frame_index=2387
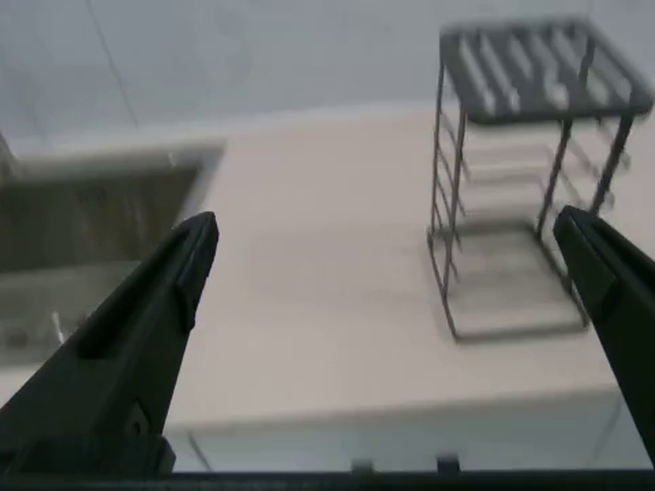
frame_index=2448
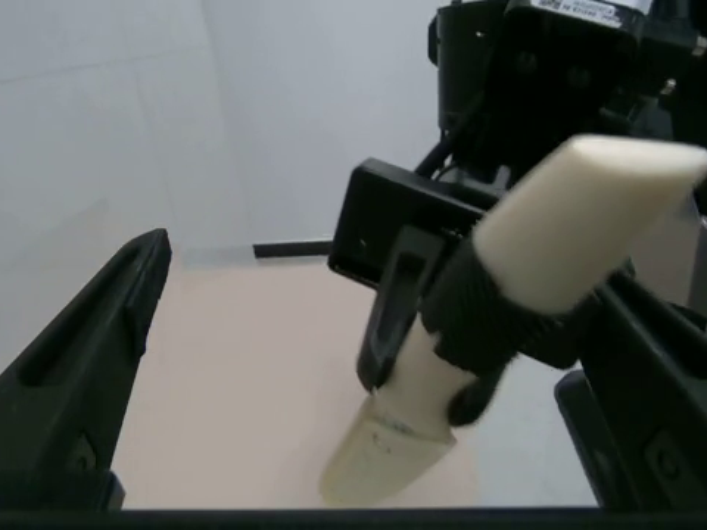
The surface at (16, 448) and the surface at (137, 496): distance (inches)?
19.5
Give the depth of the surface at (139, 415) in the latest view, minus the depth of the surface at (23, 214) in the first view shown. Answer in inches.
-5.6
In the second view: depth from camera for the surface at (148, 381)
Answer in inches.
25.7
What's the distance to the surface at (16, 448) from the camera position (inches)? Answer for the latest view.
2.6
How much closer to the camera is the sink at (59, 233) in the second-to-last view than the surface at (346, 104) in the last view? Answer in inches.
24.4
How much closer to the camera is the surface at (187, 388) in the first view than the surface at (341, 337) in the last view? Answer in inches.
14.0
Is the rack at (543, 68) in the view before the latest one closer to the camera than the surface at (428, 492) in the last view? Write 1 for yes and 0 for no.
1
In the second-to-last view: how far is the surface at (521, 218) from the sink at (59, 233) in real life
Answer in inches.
27.6
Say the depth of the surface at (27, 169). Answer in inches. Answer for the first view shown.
29.0
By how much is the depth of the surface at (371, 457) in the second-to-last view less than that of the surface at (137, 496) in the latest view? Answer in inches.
4.4
